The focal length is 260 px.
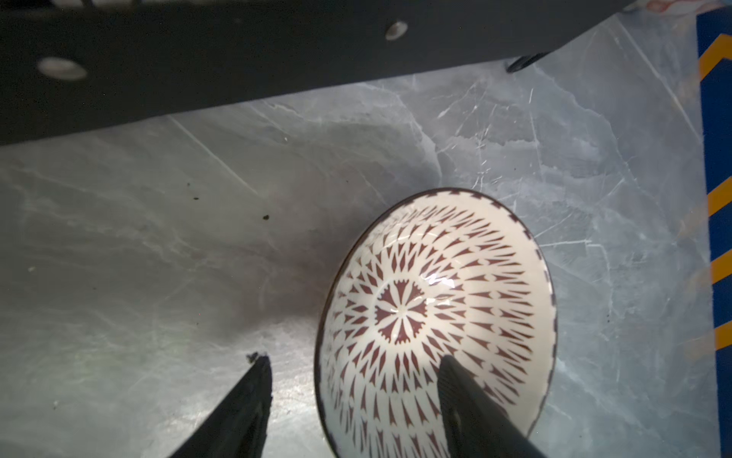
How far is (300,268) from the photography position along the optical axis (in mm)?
139

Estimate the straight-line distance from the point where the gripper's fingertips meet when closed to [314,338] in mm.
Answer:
53

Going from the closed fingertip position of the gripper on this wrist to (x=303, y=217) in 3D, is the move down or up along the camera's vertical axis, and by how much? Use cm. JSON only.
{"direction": "up", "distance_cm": 5.5}

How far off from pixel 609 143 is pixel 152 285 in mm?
356

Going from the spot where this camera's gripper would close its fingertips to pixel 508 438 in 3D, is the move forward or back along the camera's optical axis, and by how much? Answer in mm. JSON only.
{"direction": "back", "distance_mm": 34}

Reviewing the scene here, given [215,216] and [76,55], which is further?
[215,216]

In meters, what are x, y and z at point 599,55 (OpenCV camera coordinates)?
(0.218, -0.142, 0.230)

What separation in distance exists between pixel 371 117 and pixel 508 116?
113 millimetres

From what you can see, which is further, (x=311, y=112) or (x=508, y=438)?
(x=311, y=112)

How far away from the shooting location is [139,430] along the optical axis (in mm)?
114

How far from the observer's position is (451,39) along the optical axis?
0.110 meters

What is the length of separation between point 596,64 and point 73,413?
0.409 m

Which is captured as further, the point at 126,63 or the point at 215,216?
the point at 215,216

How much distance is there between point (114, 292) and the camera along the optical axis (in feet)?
0.367

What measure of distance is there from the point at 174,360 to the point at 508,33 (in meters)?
0.212

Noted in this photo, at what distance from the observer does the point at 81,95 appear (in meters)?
0.073

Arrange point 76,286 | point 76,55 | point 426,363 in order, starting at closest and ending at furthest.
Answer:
1. point 76,55
2. point 76,286
3. point 426,363

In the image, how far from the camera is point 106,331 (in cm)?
11.1

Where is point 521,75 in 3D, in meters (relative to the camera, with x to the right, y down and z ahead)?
(0.126, -0.107, 0.196)

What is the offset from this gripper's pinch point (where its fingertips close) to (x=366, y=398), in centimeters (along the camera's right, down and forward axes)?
(0.5, 2.5, 2.6)

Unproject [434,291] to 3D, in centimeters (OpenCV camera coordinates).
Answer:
(4.5, 3.6, 14.9)

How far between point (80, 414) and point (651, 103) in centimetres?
47.7

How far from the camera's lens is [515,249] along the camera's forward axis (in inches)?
4.69

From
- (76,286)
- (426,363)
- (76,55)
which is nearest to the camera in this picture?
(76,55)

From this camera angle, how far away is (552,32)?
13.8 centimetres

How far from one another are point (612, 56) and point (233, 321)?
36.9 centimetres

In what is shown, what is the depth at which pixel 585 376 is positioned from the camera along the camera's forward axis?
219 millimetres
